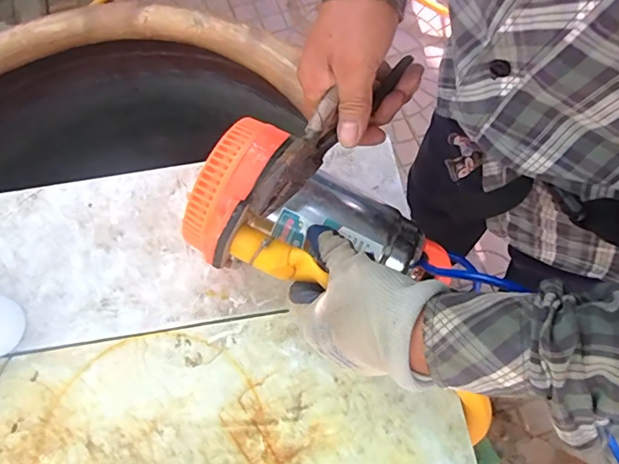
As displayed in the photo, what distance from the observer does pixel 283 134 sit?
414mm

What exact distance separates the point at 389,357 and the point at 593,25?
0.204m

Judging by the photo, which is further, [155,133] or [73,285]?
[155,133]

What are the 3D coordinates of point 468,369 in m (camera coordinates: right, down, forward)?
(0.094, 0.082, 0.272)

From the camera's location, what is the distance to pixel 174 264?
1.647ft

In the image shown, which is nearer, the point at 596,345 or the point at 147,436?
the point at 596,345

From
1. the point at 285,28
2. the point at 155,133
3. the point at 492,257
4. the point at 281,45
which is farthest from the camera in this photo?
the point at 285,28

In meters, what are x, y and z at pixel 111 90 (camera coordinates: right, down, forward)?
(-0.376, -0.268, 0.858)

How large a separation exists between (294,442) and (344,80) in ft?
1.088

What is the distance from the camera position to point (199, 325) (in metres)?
0.478

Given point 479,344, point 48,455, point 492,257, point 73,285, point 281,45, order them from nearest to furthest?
1. point 479,344
2. point 48,455
3. point 73,285
4. point 281,45
5. point 492,257

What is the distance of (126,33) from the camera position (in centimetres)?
65.3

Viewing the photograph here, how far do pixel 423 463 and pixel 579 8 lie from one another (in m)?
0.385

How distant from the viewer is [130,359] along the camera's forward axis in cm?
46.5

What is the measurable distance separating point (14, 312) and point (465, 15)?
1.654ft

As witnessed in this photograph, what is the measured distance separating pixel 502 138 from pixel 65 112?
2.684 ft

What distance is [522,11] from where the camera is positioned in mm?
229

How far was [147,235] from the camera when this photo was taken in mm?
516

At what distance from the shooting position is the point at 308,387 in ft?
1.490

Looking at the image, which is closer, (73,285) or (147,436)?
(147,436)

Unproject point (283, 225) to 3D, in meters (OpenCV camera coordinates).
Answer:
(-0.023, -0.005, 0.392)

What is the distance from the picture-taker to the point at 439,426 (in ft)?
1.432

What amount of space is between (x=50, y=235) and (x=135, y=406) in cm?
22.0
